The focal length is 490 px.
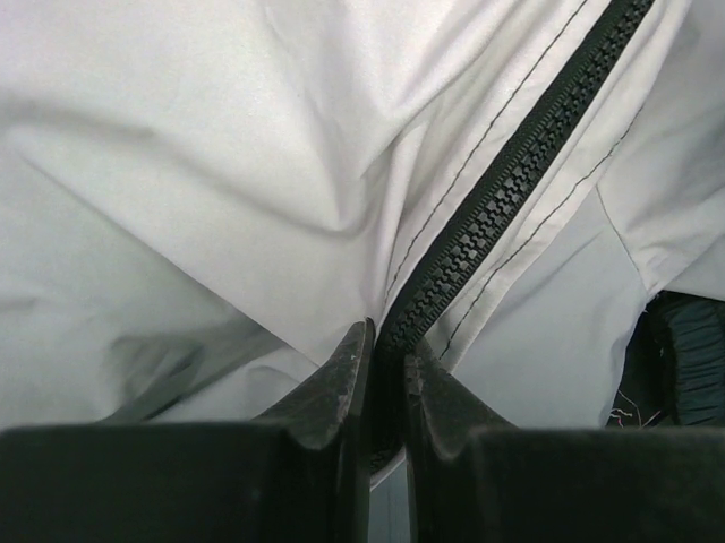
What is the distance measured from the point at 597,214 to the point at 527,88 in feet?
0.40

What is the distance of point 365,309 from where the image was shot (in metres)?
0.16

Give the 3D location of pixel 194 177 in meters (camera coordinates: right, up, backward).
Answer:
(-0.054, 0.031, -0.163)

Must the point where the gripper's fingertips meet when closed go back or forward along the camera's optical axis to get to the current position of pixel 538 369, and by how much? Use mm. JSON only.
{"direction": "forward", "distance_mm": 91}

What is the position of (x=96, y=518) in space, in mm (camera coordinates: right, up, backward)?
(-16, -15, -31)

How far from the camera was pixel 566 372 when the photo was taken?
0.24m

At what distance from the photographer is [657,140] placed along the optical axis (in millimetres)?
227

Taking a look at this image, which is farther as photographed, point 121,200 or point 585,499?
point 121,200

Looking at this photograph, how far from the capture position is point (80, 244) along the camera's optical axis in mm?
174

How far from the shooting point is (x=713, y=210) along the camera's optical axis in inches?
9.14

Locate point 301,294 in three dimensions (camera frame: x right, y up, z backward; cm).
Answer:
(-2.0, -0.8, -16.7)

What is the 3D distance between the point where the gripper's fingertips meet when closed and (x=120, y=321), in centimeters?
9.8

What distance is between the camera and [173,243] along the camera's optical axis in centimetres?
16.7

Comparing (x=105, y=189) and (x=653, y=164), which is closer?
(x=105, y=189)

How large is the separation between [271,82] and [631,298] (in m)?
0.20

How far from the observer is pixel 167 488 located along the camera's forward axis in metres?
0.03

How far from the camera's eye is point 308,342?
0.17 metres

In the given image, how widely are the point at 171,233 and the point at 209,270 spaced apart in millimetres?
17

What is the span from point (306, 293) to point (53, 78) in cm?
10.6

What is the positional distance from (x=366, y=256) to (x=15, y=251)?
0.12 meters

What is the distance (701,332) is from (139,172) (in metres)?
0.31

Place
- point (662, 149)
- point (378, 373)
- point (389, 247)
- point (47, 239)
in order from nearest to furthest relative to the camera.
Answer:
point (378, 373), point (389, 247), point (47, 239), point (662, 149)

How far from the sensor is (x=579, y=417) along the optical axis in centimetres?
24.7

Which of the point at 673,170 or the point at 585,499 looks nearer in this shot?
the point at 585,499

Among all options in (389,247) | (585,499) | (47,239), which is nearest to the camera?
(585,499)

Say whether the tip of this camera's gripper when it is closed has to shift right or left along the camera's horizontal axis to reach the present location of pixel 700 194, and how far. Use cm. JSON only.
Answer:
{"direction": "right", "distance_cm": 16.1}

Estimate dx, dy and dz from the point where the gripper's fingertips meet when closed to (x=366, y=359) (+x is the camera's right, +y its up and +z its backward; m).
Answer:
(-0.007, -0.001, 0.035)
